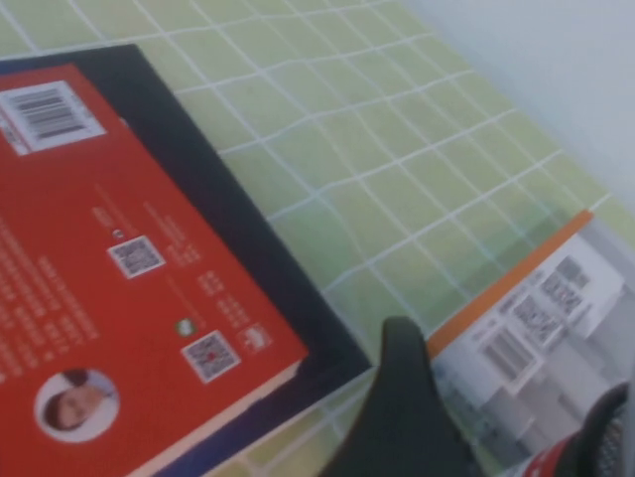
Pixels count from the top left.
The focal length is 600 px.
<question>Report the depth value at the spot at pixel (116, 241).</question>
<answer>0.230 meters</answer>
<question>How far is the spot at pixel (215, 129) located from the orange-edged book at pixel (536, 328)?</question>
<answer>0.191 meters</answer>
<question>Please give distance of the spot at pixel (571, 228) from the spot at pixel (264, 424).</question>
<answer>0.230 meters</answer>
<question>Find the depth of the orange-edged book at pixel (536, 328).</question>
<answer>0.296 meters</answer>
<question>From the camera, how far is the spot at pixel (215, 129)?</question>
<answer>0.315 meters</answer>
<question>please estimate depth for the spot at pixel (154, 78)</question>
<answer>0.311 meters</answer>
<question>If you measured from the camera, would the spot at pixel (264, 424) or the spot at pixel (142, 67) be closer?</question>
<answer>The spot at pixel (264, 424)</answer>
